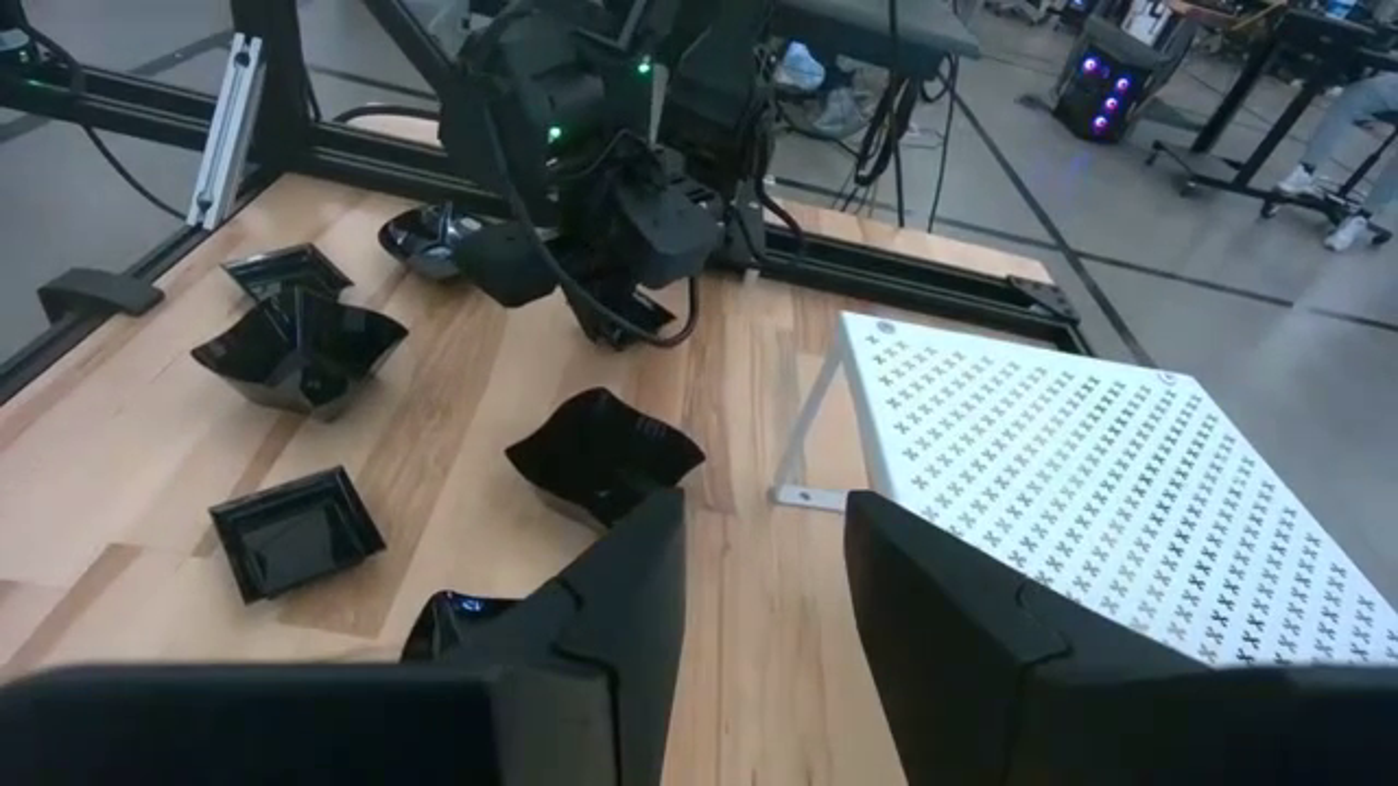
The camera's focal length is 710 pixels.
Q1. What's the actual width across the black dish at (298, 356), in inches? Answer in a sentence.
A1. I'd say 3.1 inches.

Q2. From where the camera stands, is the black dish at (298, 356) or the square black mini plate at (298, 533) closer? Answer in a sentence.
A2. The square black mini plate is nearer the lens.

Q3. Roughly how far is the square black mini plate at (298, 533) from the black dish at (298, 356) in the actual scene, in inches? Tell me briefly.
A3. approx 5.1 inches

